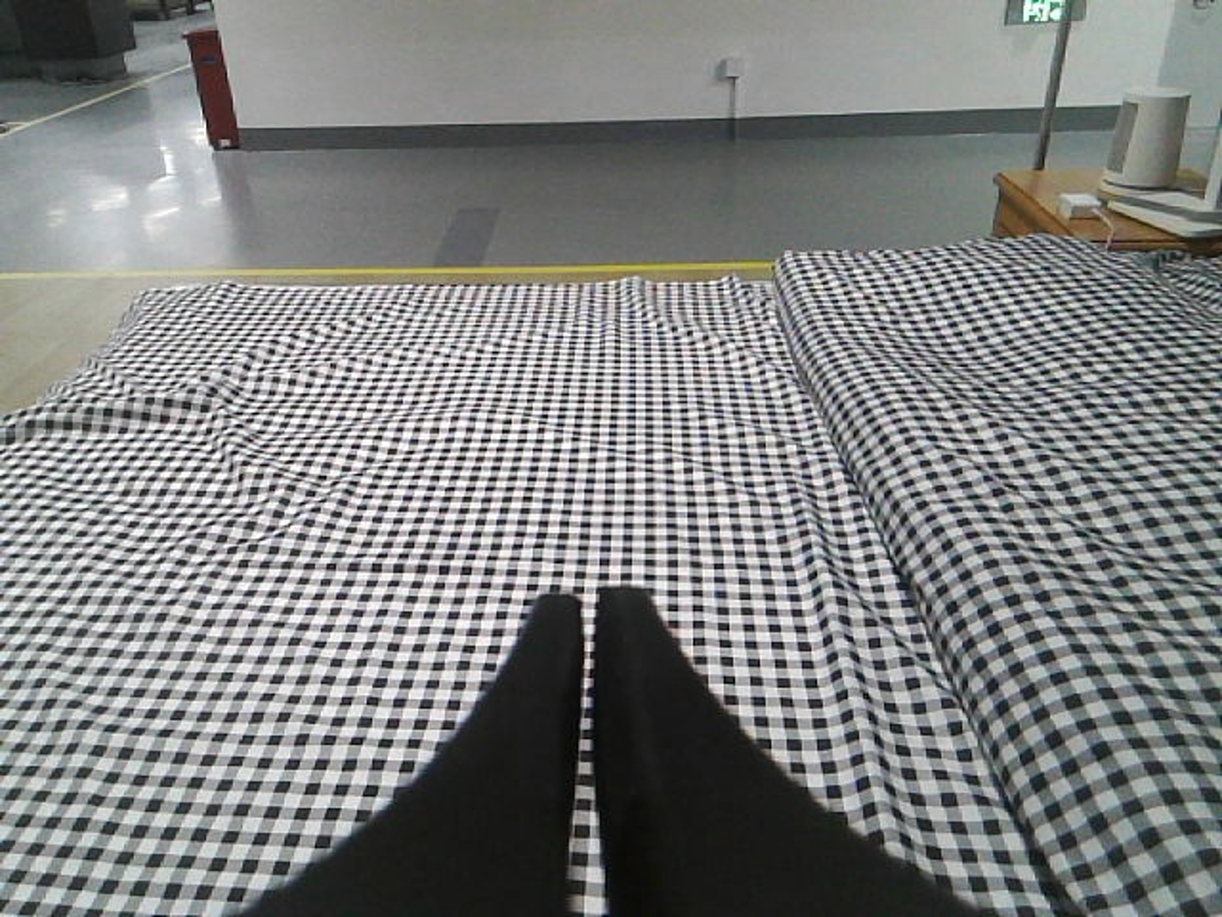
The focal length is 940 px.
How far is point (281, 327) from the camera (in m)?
1.356
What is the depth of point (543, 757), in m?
0.079
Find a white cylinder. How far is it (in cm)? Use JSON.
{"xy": [1148, 138], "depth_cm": 172.4}
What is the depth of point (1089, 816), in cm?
54.5
